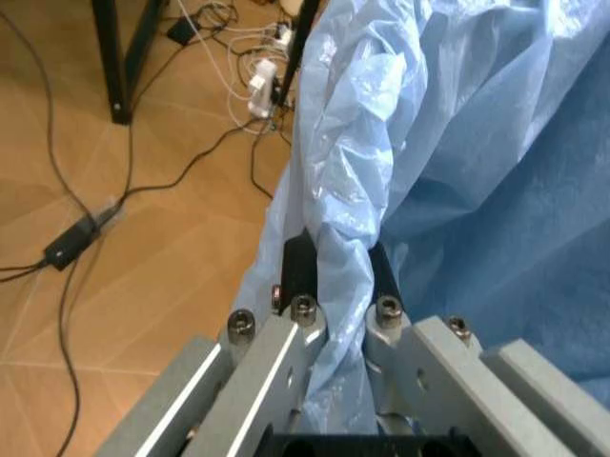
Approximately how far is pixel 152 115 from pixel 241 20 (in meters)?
0.75

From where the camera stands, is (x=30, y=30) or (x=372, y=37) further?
(x=30, y=30)

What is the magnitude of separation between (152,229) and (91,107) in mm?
466

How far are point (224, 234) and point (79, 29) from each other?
0.96m

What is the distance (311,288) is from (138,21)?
4.942 ft

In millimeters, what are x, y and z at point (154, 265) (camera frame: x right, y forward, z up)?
(-422, 868, -74)

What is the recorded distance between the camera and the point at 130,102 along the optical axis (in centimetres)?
106.8

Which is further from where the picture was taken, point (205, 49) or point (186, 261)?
point (205, 49)

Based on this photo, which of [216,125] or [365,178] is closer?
[365,178]

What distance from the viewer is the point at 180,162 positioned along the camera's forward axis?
1065 millimetres

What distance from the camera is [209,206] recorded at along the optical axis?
101.1 centimetres

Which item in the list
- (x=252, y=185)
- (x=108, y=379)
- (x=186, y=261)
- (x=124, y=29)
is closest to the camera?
(x=108, y=379)

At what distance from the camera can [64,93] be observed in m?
1.07

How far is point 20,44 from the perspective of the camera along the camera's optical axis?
1129 millimetres

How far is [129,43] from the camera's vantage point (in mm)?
1304

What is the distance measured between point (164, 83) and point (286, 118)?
19.82 inches

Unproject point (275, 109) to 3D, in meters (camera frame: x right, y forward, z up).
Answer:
(-0.113, 1.229, 0.362)

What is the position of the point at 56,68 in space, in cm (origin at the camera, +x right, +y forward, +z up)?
(-90.9, 111.9, 44.6)

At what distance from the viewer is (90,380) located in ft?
2.29

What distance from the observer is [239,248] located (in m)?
0.97

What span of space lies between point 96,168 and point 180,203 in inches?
10.61

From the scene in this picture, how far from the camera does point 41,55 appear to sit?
112.9 centimetres

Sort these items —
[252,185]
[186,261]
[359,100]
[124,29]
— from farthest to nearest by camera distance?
[124,29], [252,185], [186,261], [359,100]
